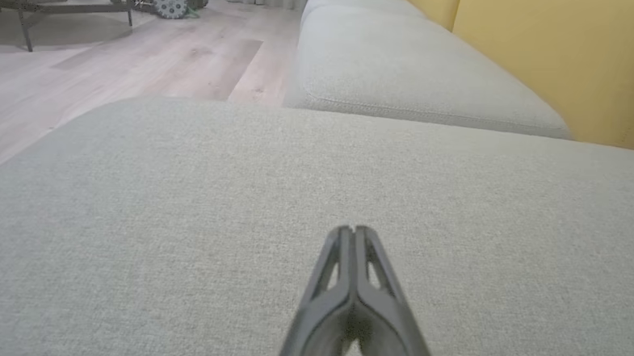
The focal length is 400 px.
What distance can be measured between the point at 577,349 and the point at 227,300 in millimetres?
223

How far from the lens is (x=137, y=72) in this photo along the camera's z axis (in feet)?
5.59

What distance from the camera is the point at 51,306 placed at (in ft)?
0.77

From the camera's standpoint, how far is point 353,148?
0.42 m

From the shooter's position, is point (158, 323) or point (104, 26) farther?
point (104, 26)

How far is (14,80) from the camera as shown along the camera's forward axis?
4.917 feet

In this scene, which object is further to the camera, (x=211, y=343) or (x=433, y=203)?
(x=433, y=203)

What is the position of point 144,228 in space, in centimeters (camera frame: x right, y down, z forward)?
(-12.3, 3.7, 29.2)

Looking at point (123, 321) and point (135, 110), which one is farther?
point (135, 110)

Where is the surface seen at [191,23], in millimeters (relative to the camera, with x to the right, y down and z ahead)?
(-788, -982, 2640)

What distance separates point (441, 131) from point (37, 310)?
0.44 meters

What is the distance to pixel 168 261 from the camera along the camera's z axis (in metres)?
0.27

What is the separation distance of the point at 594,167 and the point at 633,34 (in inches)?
15.82

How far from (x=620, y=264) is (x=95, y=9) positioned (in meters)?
2.63

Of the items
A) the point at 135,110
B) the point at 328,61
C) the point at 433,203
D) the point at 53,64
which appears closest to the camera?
the point at 433,203

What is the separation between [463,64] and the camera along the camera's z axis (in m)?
0.91

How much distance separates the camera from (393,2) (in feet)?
6.48

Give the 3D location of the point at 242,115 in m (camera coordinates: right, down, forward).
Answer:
(-0.089, -0.076, 0.498)

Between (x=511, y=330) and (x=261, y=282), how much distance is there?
0.539 feet

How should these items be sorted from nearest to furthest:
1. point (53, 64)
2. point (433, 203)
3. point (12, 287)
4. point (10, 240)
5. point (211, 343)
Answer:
1. point (211, 343)
2. point (12, 287)
3. point (10, 240)
4. point (433, 203)
5. point (53, 64)

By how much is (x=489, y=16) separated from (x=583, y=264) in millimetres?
1215

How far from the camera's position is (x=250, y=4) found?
11.505 ft

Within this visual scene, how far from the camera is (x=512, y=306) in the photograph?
253 mm
